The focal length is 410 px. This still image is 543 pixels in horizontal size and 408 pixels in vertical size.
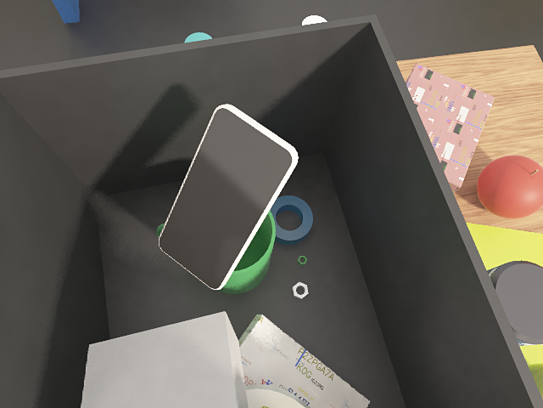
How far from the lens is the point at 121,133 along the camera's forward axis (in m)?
0.382

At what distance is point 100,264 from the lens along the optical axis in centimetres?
45.2

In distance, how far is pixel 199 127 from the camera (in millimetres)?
403

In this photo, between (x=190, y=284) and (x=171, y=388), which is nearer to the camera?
(x=171, y=388)

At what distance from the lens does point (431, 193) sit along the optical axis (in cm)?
28.7

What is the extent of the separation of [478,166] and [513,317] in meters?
0.242

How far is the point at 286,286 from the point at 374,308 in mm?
102

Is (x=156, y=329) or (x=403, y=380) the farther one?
(x=403, y=380)

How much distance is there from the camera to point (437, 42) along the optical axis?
5.034 feet

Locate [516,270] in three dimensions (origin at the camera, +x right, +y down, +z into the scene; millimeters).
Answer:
(222, 61, 370)

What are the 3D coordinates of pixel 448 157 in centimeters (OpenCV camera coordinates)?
(18.8, -4.9, 43.3)

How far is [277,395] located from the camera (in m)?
0.303

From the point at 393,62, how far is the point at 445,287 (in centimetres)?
17.2

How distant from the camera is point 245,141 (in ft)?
0.959

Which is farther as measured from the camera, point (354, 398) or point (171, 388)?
point (354, 398)

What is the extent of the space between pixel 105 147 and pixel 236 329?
23.1cm

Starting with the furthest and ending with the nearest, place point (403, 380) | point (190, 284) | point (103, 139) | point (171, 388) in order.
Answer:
point (190, 284) → point (403, 380) → point (103, 139) → point (171, 388)

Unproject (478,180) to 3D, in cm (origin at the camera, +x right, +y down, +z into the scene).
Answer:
(25.1, -2.8, 49.3)

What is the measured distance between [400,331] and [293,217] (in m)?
0.174

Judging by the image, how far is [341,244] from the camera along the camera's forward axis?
0.483 metres

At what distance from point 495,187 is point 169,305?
1.283 feet

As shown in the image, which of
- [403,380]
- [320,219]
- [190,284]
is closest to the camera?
[403,380]

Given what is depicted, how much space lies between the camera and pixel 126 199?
48.9 centimetres
